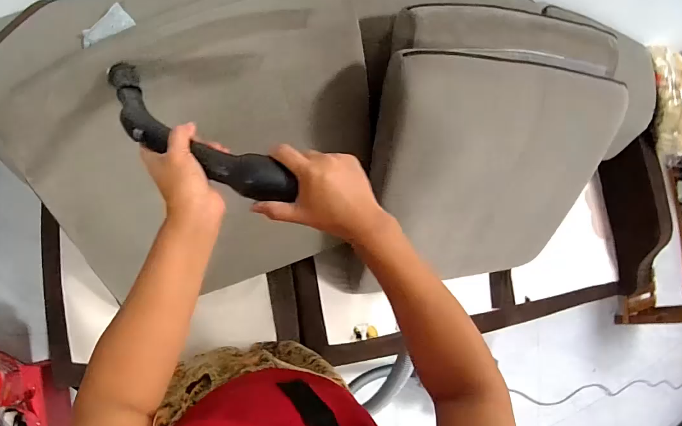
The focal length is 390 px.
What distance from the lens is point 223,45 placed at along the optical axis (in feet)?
2.098

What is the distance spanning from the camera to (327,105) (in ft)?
2.702

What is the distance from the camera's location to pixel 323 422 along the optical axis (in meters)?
0.372

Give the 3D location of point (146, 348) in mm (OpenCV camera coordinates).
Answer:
(-184, 132, 331)

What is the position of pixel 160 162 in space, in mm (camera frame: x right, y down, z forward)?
(-187, -56, 382)

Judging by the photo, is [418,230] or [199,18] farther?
[418,230]

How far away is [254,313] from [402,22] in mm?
867

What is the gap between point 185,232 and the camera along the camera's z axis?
0.361 m

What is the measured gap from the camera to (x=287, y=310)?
3.811 feet

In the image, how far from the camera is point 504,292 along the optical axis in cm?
139.4

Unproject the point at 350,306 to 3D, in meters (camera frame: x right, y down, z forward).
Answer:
(0.035, 0.292, 1.220)

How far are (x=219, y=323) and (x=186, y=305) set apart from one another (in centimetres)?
72.7

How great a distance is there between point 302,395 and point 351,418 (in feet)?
0.204

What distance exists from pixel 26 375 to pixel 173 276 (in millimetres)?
1095

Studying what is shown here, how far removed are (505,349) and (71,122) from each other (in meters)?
1.779

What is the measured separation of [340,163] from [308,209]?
2.39 inches

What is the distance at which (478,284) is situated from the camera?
1.362 metres

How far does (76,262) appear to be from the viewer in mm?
1027

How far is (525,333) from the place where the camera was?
1.590 meters
